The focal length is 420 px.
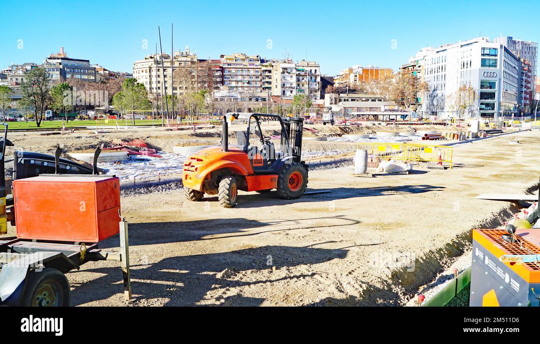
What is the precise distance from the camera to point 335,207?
498 inches

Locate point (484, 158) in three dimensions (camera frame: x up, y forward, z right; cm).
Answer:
(92, 2788, 1418)

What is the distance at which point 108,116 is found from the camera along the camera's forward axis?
243ft

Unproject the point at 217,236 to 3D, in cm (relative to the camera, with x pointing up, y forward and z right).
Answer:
(-142, 934, -115)

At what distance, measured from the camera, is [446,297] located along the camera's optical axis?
23.7 ft

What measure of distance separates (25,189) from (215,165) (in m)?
5.61

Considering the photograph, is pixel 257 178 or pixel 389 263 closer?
pixel 389 263

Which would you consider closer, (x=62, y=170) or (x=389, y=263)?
(x=389, y=263)

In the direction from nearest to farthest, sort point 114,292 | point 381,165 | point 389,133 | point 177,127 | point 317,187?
point 114,292
point 317,187
point 381,165
point 177,127
point 389,133

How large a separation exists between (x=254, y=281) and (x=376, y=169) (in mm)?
15470

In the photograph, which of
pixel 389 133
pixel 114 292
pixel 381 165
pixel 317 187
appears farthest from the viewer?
pixel 389 133

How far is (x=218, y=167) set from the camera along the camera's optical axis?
1148 cm

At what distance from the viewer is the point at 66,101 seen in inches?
2304

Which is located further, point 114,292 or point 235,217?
point 235,217

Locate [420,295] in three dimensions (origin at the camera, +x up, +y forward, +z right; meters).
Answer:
(-2.10, 7.20, 2.56)

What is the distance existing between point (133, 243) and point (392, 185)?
453 inches

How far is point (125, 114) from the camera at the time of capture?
67062 millimetres

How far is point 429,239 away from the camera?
9.55 metres

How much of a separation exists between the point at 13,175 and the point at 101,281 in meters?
3.58

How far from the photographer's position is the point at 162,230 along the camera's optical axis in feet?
32.1

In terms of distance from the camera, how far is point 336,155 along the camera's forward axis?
29500 millimetres

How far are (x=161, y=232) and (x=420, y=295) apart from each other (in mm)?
5630

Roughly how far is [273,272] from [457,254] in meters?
4.67
